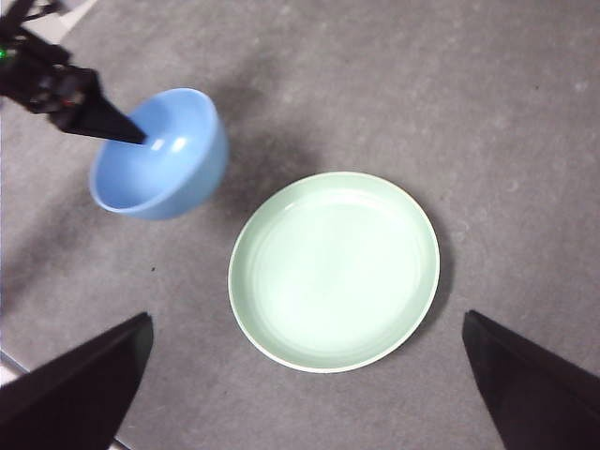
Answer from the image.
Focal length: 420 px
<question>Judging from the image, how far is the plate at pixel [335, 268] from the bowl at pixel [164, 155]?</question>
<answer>I'd say 209 millimetres.</answer>
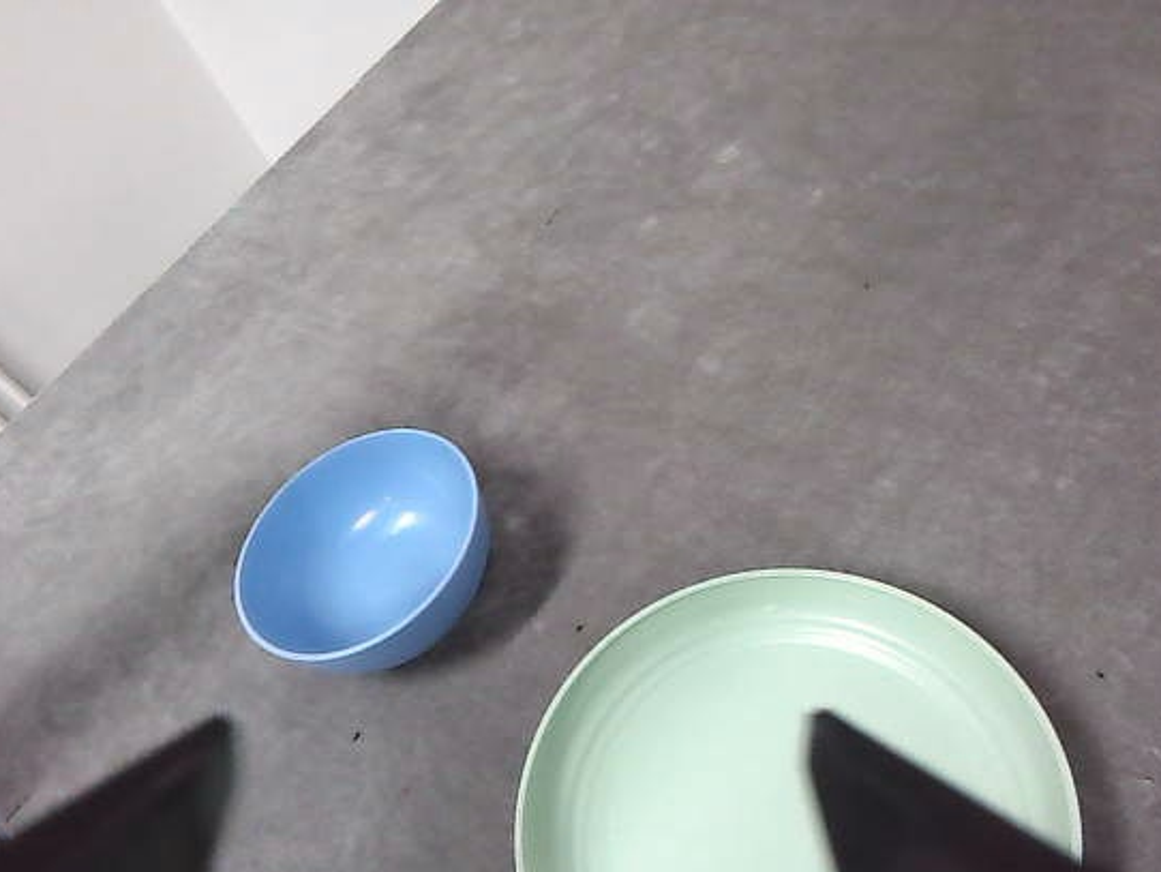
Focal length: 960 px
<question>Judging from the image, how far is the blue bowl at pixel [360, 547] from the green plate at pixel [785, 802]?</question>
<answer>I'd say 261 millimetres.</answer>
